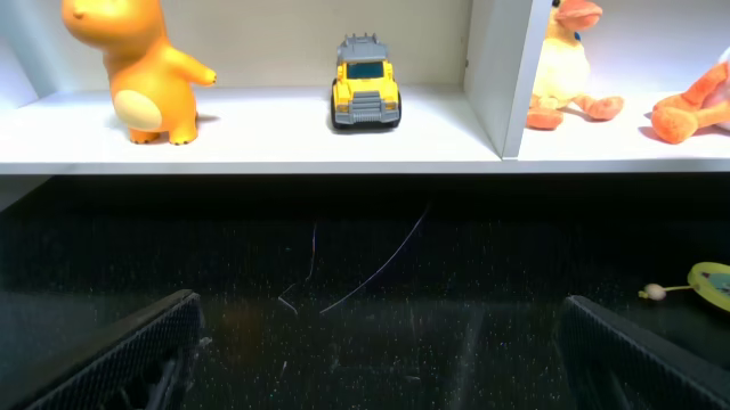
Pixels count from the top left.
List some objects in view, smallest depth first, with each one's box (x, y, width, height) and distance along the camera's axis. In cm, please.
1. orange plush toy: [651, 49, 79, 95], 28.5 cm
2. orange dinosaur figurine: [62, 0, 155, 145], 29.9 cm
3. yellow toy truck: [331, 34, 71, 96], 31.6 cm
4. yellow duck plush toy: [527, 0, 97, 130], 32.4 cm

